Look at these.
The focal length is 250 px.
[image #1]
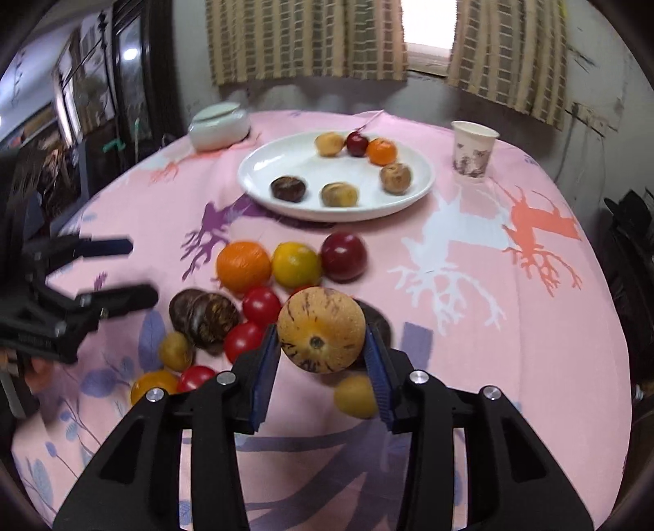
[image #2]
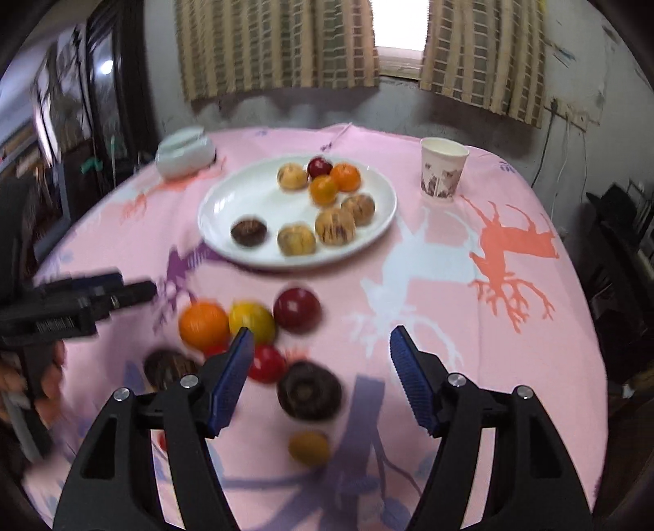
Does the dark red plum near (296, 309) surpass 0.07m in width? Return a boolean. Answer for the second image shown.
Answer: False
